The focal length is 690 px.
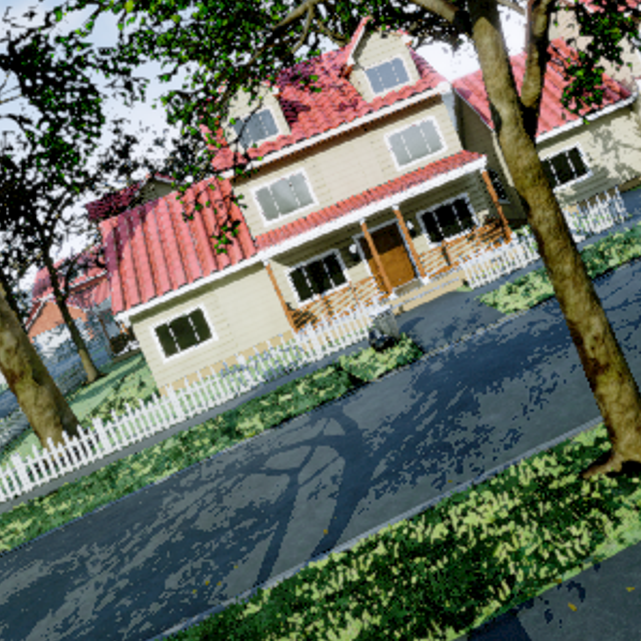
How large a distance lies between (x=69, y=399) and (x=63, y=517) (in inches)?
764

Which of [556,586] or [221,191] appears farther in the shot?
[221,191]

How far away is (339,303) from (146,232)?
853 centimetres

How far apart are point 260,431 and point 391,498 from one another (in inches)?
262

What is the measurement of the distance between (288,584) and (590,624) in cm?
414

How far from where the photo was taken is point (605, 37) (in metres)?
9.21

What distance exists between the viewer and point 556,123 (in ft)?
78.7

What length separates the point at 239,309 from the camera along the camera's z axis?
24717mm

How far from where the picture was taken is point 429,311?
807 inches

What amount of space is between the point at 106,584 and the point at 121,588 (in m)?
0.56

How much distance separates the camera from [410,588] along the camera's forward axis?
8.20 metres

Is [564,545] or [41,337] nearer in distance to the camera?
[564,545]

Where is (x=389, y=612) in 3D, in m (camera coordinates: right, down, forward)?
(0.76, 3.00, 7.98)

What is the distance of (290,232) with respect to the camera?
22.2 m

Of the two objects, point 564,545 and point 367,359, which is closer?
point 564,545

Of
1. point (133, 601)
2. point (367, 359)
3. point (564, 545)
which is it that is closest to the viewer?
point (564, 545)

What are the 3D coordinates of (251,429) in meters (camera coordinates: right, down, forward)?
(-1.56, 2.40, 17.02)

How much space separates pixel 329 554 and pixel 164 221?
1844 cm

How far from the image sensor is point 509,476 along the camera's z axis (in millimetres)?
9506

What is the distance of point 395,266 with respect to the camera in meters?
24.0

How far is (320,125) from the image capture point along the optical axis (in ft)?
75.1

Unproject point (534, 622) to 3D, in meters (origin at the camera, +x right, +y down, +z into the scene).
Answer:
(1.98, 2.67, 6.77)

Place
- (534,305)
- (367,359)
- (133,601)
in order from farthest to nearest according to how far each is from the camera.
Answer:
(367,359) → (534,305) → (133,601)
